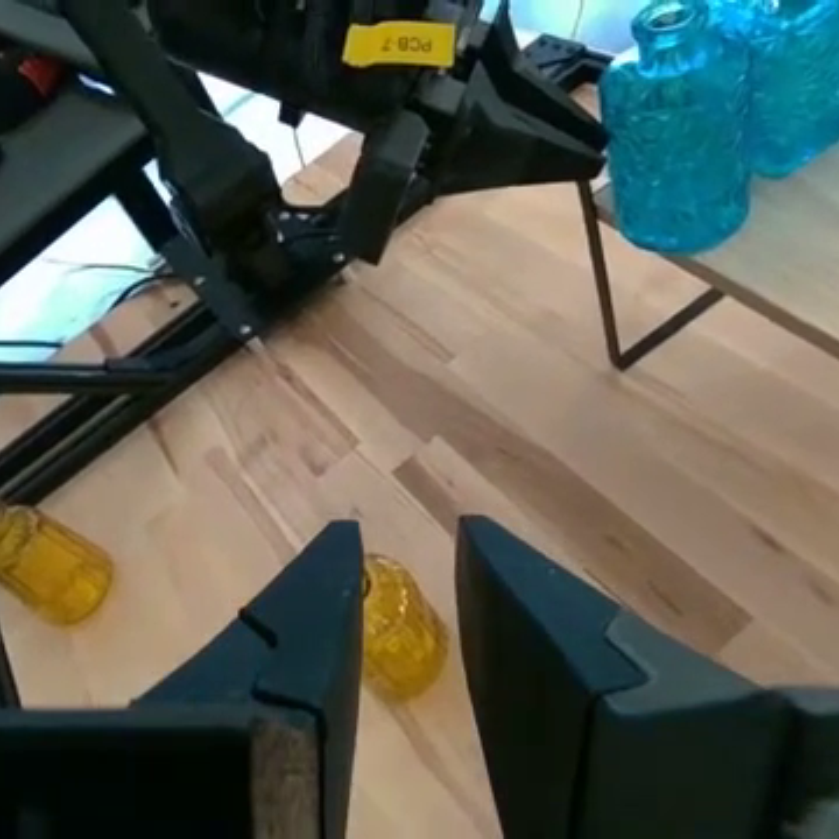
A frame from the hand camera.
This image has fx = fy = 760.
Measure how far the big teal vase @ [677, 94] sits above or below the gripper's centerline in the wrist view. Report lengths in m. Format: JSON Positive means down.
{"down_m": -0.072}
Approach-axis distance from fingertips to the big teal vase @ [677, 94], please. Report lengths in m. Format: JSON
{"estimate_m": 0.249}
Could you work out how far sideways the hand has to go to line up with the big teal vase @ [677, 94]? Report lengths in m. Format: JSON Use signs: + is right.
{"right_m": 0.133}
